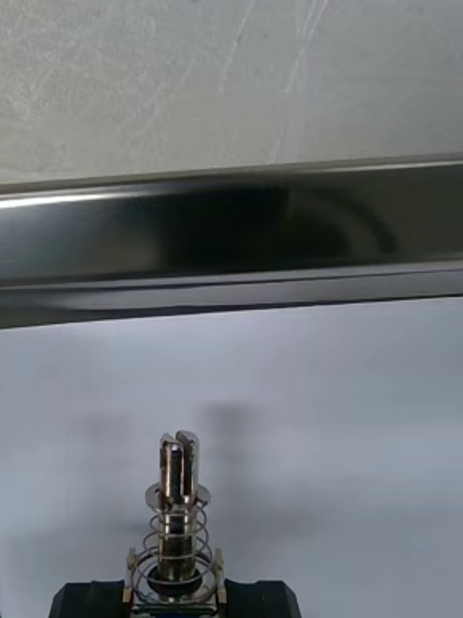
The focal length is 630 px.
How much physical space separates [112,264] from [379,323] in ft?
0.17

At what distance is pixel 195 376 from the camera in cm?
10.7

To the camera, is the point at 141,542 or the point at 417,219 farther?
the point at 141,542

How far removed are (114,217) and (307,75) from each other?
0.04m

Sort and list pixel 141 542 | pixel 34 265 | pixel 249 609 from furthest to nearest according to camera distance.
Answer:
pixel 141 542 > pixel 249 609 > pixel 34 265

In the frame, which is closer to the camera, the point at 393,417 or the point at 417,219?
the point at 417,219

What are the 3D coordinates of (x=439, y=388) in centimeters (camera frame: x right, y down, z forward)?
(3.6, 1.4, 11.1)

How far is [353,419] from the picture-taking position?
4.40 inches

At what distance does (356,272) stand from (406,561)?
71mm

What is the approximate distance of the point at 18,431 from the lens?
108mm

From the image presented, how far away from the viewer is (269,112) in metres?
0.10

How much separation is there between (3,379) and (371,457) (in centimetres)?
6.6

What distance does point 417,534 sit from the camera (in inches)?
4.69

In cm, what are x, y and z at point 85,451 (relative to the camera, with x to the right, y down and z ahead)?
(-2.6, 2.5, 11.0)

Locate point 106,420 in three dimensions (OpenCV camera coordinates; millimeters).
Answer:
(-22, 20, 108)

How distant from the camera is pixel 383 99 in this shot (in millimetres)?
98

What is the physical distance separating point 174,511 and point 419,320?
5.1cm

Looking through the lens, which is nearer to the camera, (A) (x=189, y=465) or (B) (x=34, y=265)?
(B) (x=34, y=265)

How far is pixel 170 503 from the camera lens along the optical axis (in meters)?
0.10

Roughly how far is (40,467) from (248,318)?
0.05 metres

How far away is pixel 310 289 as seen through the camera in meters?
0.10

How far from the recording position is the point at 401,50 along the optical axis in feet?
0.32

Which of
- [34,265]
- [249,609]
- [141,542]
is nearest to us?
[34,265]
